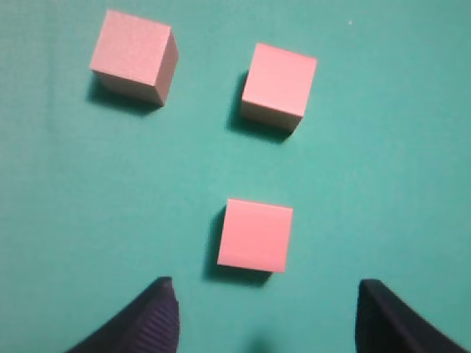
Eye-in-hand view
Q: Give your best guess for how wide the shaded cube at x=281, y=74 is.
A) 11.8cm
B) 6.0cm
C) 3.1cm
D) 23.1cm
A: C)
